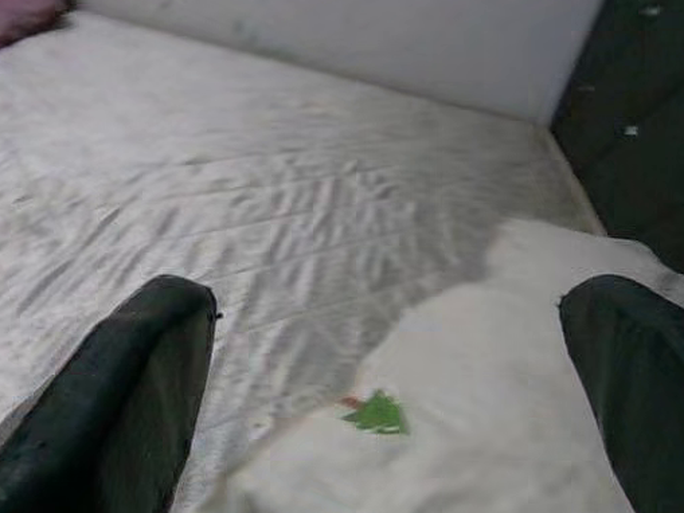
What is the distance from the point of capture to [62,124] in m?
0.92

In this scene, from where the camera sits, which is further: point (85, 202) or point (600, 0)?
point (600, 0)

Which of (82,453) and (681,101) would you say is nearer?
(82,453)

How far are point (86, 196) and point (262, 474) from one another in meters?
0.54

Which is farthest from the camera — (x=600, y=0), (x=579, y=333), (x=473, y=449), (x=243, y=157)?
(x=600, y=0)

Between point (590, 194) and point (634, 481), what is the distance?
111.1cm

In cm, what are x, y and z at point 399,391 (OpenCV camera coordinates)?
(4.3, 10.2, 41.1)

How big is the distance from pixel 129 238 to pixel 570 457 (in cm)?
57.5

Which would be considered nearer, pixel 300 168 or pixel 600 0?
pixel 300 168

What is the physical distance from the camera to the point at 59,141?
87.8 cm

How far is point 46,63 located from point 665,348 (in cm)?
127.3

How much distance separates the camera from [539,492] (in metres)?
0.34

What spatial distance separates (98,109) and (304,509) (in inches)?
33.97

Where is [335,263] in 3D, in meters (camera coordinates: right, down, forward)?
(-0.010, 0.011, 0.755)

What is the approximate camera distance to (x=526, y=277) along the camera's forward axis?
1.757 feet

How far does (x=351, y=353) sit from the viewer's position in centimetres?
62.3

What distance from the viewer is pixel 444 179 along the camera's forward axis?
104.1 cm

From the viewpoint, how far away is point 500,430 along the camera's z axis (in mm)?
374

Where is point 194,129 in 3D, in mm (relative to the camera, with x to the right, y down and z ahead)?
(-267, -229, 999)

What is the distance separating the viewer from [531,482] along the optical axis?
349mm

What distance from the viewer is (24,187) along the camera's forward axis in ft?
2.49

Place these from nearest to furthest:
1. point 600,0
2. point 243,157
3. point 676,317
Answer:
1. point 676,317
2. point 243,157
3. point 600,0

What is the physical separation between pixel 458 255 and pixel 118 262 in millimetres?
479
